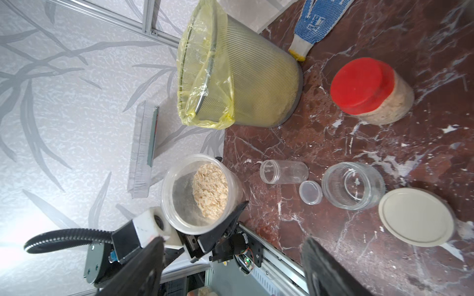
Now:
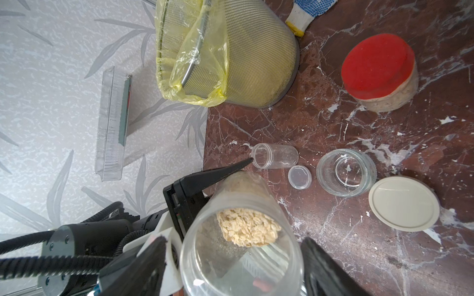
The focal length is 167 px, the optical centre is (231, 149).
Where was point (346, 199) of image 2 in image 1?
[358, 213]
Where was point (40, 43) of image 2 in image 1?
[92, 88]
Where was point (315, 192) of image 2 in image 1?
[327, 207]
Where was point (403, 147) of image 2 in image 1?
[409, 158]
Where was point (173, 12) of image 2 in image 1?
[191, 55]
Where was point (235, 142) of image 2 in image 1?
[249, 160]
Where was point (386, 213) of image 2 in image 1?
[399, 227]
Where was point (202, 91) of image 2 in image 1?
[213, 116]
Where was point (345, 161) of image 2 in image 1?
[353, 175]
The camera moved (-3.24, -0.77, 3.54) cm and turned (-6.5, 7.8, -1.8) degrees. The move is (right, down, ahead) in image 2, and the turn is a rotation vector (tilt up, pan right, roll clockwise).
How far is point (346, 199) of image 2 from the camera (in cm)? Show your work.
In image 1: (358, 213)
Lens distortion: small
Without the rotation = (358, 213) rotated by (6.5, -7.8, 1.8) degrees = (320, 191)
Disparity in x = 320 - 346 = -26 px
Pixels from centre = 320 - 231 = 89 px
Depth = (focal length × move right - pixels from centre × move ahead) / disparity = (167 × (-3.24) - 89 × 3.54) / (-26) = (-541.08 - 315.06) / (-26) = -856.14 / (-26) = 32.9 cm
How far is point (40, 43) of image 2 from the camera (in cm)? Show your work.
In image 1: (92, 88)
Lens distortion: small, but non-square pixels can throw off triangulation
Depth by eye ≈ 50.4 cm
